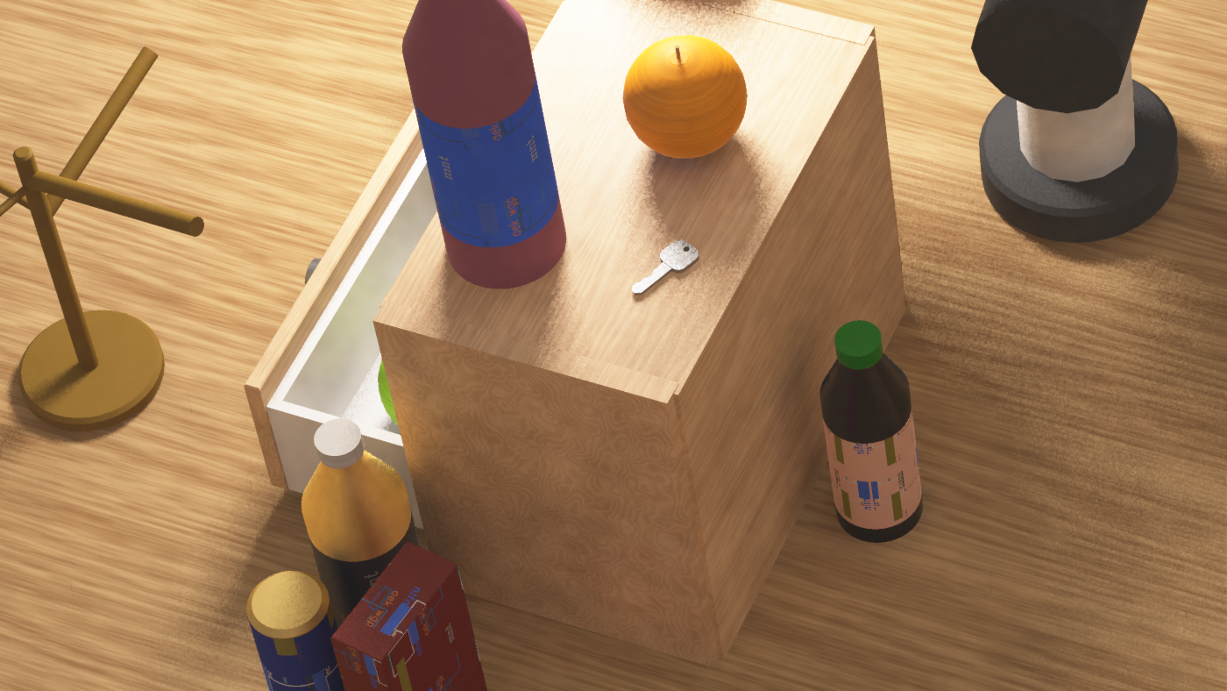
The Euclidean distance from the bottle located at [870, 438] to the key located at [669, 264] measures 0.20 m.
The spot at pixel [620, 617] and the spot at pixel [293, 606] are 0.23 m apart.
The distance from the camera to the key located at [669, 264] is 3.07 m.
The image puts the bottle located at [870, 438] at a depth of 3.17 m.
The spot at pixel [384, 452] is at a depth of 3.24 m.
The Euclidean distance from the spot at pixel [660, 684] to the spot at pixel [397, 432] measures 0.27 m.
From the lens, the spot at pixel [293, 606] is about 3.11 m away.
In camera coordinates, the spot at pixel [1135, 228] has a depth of 3.40 m.
